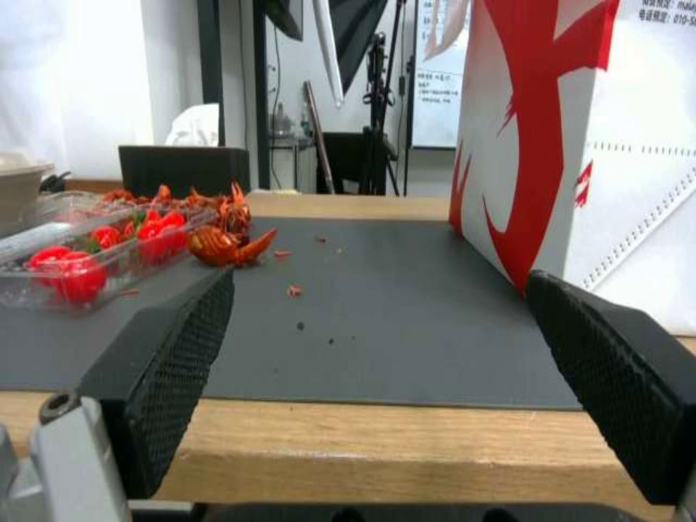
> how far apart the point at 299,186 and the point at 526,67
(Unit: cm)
184.9cm.
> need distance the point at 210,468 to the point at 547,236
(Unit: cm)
24.6cm.
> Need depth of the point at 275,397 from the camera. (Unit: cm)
18.3cm.
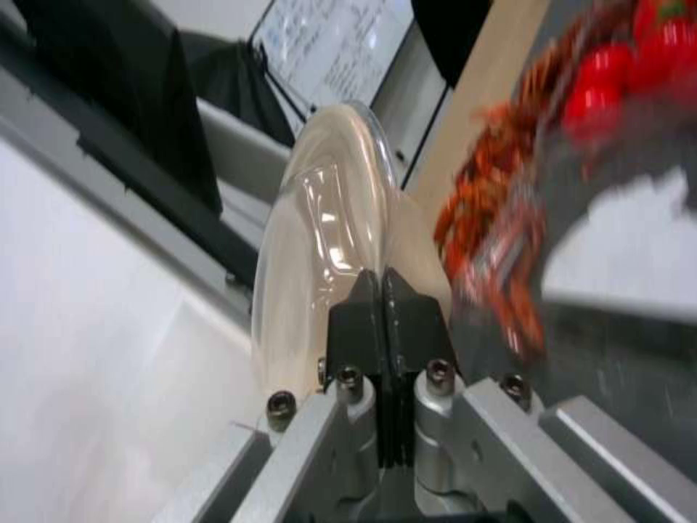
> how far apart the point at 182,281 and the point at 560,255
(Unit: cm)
52.3cm.
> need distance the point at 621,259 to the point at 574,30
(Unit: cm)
18.3cm.
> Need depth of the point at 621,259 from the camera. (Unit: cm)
15.1cm.
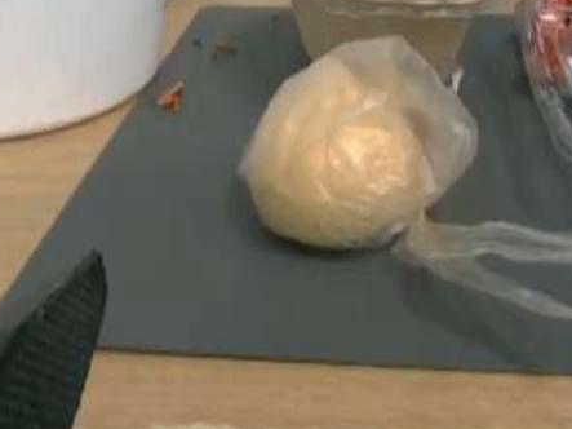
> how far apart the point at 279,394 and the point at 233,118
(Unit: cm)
19.5cm.
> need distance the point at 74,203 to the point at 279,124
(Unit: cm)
11.7cm.
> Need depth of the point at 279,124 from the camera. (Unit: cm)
26.4cm.
